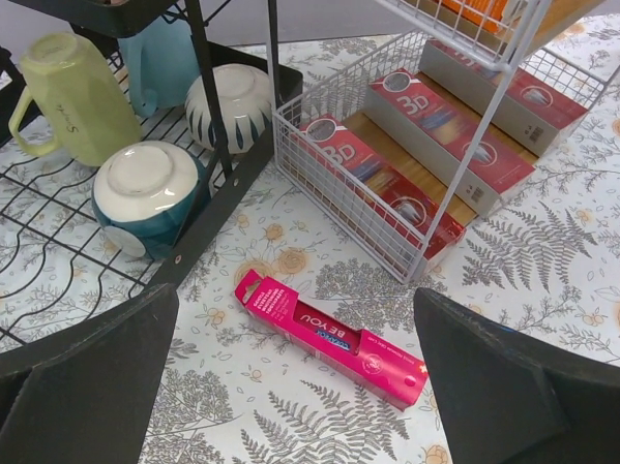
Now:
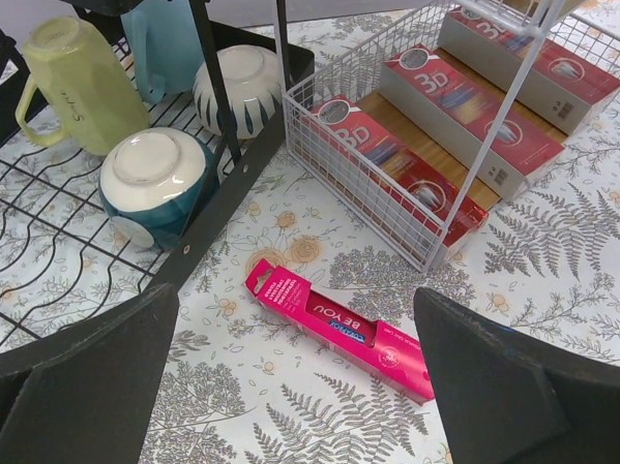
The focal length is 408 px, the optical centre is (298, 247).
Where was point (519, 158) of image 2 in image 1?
[493, 177]
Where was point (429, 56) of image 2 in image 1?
[410, 80]
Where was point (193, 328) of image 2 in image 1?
[182, 336]
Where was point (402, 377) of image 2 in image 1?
[385, 384]
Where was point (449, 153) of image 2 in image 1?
[429, 171]
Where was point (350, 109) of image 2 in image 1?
[336, 127]
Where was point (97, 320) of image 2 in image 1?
on the gripper
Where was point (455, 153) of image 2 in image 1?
[435, 171]
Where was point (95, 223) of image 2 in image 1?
[86, 233]
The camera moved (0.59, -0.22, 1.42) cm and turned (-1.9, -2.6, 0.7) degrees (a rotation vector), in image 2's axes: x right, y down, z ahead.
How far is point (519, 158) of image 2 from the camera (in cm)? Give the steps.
Same point in image 1: (493, 177)
Lens distortion: small
Corrected for the turn = (493, 177) rotated by (1.9, 2.6, -0.7) degrees = (517, 159)
Shift in x = 517 − 519 = -2 px, too small to triangulate
Estimated depth ≈ 36.6 cm
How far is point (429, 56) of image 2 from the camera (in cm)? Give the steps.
Same point in image 1: (410, 80)
Lens distortion: small
Corrected for the turn = (410, 80) rotated by (1.9, 2.6, -0.7) degrees = (430, 60)
Shift in y = 60 − 56 = 4 px, too small to triangulate
Estimated depth ≈ 43.9 cm
